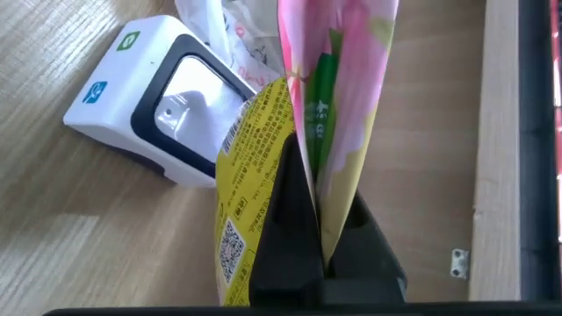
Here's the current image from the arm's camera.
1. Does point x=190, y=291 fall at a range of less than 4 inches from the camera?
nope
2. the camera and point x=56, y=211 more than 10 inches apart?
nope
3. Checking: how far is point x=44, y=135 from point x=56, y=211, in inches?
My estimate is 1.9 inches.
4. Estimate depth: point x=154, y=155. (Unit: inches)
Depth: 7.2 inches.
5. Find the distance between point x=44, y=135 and the camera. (Unit: inches)
About 6.7 inches from the camera.
